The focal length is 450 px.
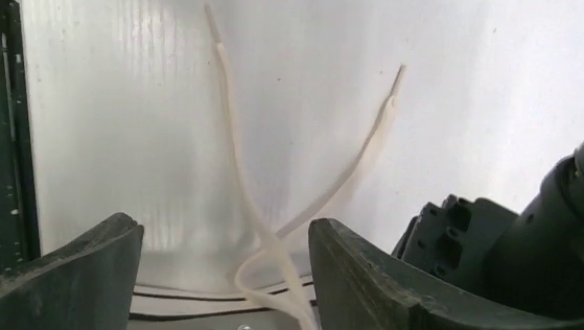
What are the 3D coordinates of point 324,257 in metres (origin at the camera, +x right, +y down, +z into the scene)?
(0.009, 0.027, 0.133)

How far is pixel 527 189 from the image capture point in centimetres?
35.4

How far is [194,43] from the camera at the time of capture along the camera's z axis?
20.1 centimetres

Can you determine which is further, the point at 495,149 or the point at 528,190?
the point at 528,190

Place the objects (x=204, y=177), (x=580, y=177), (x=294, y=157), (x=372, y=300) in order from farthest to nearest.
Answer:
(x=294, y=157), (x=204, y=177), (x=580, y=177), (x=372, y=300)

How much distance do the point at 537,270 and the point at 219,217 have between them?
5.89 inches

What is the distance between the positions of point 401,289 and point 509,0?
252 mm

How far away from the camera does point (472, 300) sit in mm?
85

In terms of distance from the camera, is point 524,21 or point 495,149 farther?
point 495,149

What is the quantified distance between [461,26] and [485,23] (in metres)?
0.019

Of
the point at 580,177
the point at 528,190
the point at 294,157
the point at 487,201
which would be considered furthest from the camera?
the point at 528,190

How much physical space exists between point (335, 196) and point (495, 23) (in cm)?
14.0

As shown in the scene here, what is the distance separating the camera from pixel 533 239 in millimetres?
134

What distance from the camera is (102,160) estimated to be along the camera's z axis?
0.198m

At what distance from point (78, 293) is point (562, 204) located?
12.1 centimetres

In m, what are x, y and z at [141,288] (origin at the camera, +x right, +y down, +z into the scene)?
(-0.080, 0.065, 0.229)

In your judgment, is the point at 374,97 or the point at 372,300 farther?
the point at 374,97

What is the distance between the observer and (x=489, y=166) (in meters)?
0.325

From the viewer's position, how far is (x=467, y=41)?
0.912 feet

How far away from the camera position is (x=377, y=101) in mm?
262

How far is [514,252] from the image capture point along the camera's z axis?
0.460ft

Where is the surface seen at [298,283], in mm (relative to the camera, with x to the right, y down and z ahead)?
(3, 70, 268)

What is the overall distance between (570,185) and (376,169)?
0.153 metres
